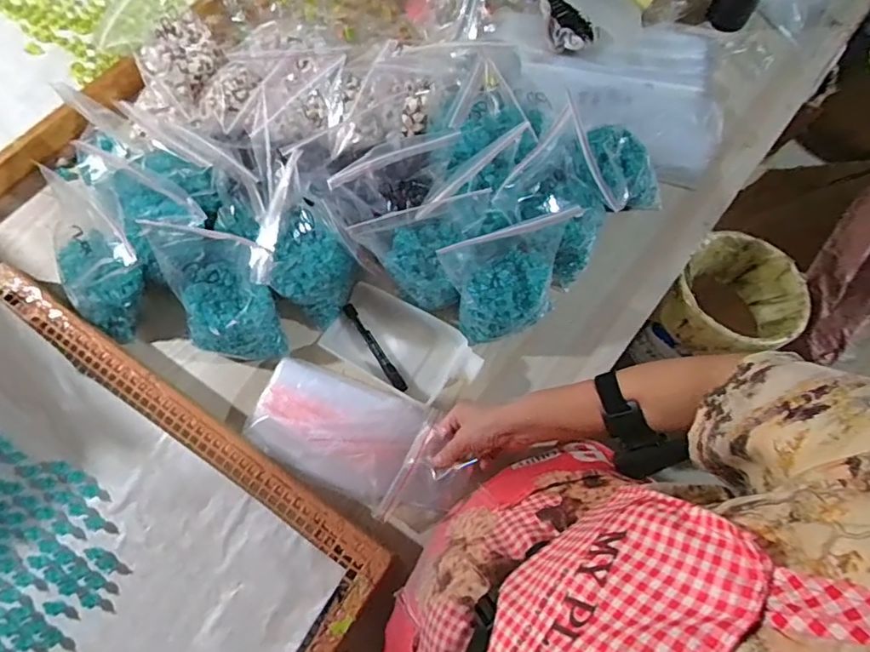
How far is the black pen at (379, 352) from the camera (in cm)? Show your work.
Edge pixels: (344, 304), (404, 392)
True size across the line of sight ≈ 13.9 cm
Size in pixels = √((404 − 344)² + (392 − 304)²) = 107 px
Focal length ≈ 540 px
Depth = focal length × true size / size in pixels = 540 × 13.9 / 107 = 70.1 cm
